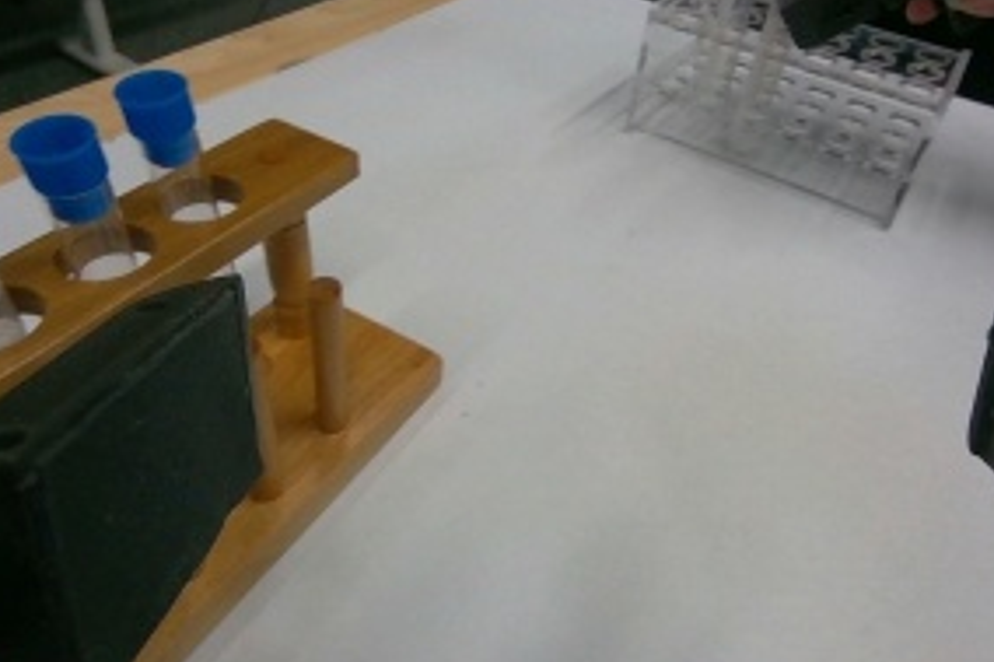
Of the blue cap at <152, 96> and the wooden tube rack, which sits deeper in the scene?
the wooden tube rack

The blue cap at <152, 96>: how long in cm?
2.2 cm

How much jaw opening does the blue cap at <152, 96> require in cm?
1.5 cm

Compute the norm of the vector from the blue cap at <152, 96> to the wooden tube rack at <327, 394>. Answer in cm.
9.6 cm

